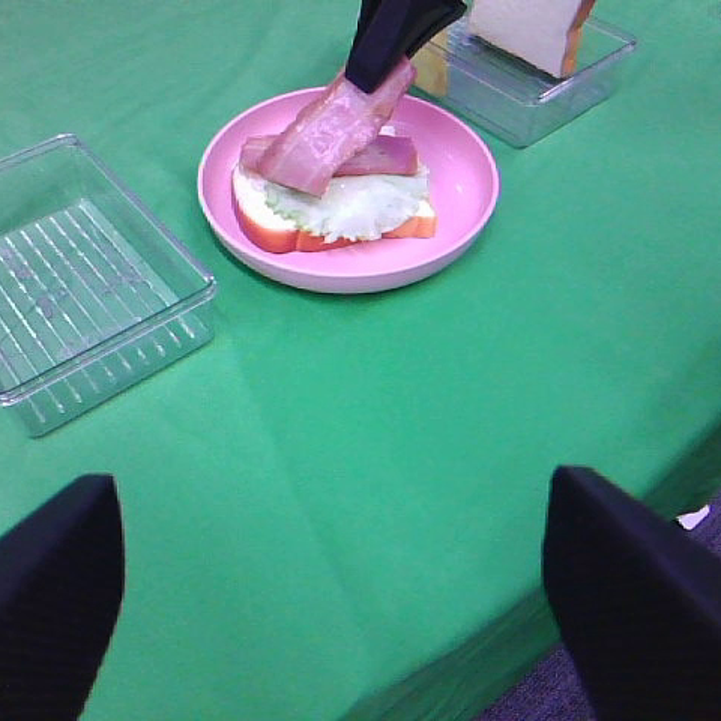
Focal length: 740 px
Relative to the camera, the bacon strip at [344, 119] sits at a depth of 0.480 meters.
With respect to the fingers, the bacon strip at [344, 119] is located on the right.
